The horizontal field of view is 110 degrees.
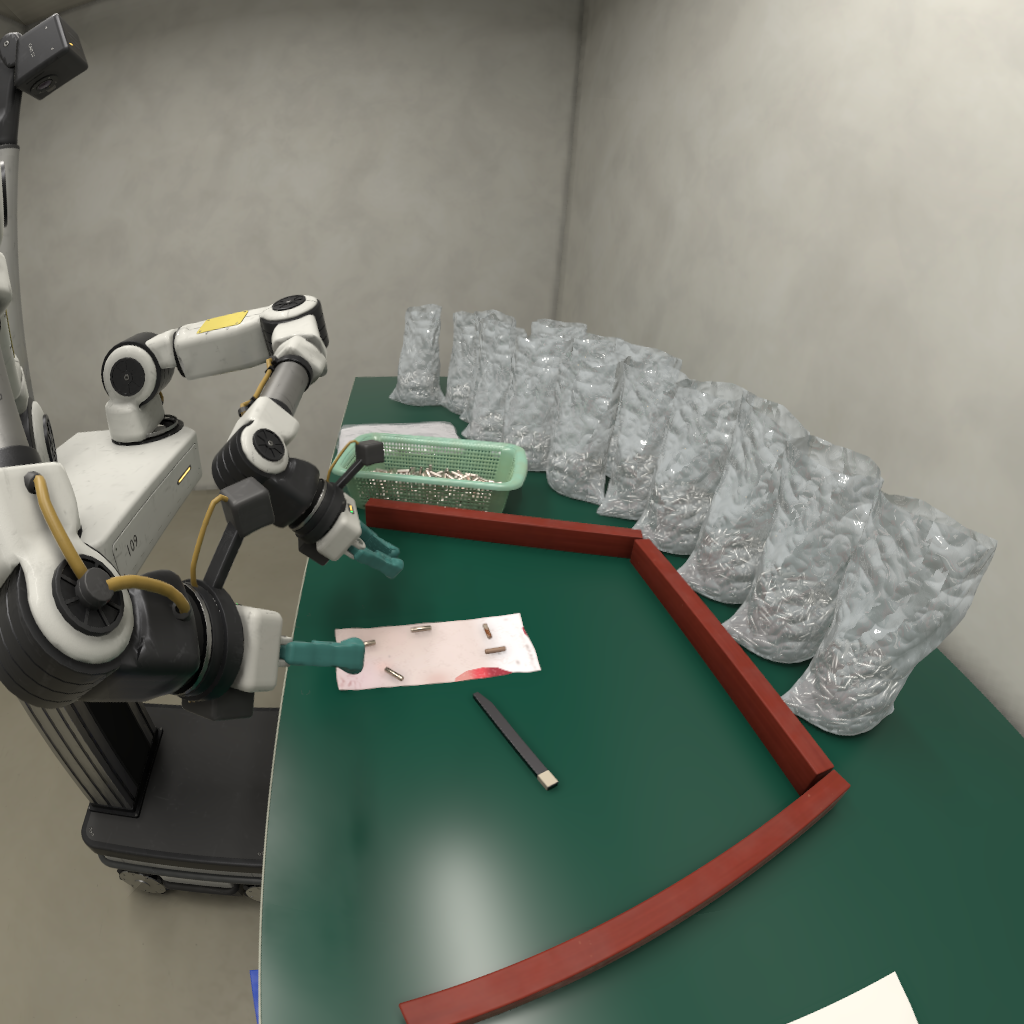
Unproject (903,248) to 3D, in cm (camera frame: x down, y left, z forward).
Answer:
(-43.0, -63.9, 62.7)

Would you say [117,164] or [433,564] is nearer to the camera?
[433,564]

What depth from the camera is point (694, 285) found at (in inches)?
50.32

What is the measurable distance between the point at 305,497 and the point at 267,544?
5.963 ft

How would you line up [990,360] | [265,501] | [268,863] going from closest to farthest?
1. [265,501]
2. [268,863]
3. [990,360]

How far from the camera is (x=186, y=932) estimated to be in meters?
0.720

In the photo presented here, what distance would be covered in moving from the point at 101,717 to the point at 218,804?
0.283m

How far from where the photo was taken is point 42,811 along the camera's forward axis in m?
0.836

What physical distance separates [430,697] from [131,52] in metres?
3.000

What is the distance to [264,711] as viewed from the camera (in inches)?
41.27

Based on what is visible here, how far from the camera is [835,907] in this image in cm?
29.9

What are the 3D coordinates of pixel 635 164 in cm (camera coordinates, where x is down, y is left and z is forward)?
(-118.3, -42.0, 151.0)

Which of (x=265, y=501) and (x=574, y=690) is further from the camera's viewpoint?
(x=574, y=690)

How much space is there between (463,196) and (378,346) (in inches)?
31.76

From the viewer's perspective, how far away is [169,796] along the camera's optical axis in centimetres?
79.9

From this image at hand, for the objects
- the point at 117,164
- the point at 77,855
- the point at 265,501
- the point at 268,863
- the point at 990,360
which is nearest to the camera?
the point at 265,501

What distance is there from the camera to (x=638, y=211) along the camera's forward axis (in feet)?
5.043

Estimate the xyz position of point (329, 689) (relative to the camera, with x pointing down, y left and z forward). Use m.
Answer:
(0.183, 0.188, 0.505)

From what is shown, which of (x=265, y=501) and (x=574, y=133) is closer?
(x=265, y=501)

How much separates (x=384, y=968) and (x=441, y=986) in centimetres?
4.2

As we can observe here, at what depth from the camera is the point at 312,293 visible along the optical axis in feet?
7.126

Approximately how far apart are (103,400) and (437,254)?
6.088 feet

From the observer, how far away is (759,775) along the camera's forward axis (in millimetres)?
436
